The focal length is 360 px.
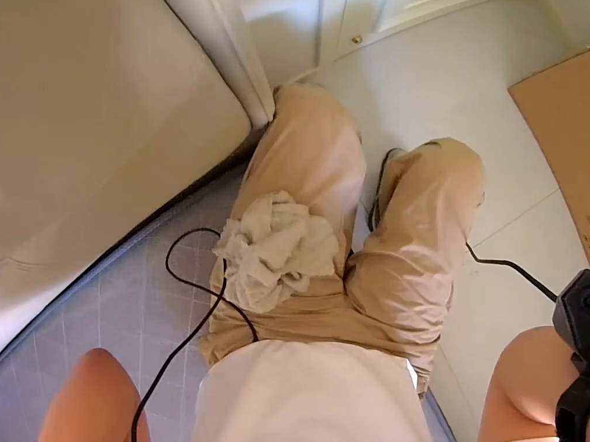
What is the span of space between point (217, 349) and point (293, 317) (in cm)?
13.4

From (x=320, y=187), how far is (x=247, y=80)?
195 mm

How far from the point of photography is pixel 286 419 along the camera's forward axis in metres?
0.371

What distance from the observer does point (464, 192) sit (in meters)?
0.514

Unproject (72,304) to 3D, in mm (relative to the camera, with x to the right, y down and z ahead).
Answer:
(-499, 169, 671)

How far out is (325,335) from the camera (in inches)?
20.99

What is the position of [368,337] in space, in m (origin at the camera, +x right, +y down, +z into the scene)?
(0.117, 0.183, 0.537)

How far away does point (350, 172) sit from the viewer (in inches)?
21.25

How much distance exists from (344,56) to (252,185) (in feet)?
2.229

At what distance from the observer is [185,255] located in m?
0.666

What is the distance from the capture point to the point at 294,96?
516 mm

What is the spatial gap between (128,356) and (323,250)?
51.0 centimetres

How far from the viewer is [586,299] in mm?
98

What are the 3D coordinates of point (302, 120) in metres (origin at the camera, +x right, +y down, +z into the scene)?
(0.011, -0.146, 0.501)

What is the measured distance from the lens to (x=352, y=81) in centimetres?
104.4

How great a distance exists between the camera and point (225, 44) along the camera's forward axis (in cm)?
29.6

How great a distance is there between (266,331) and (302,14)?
616 mm
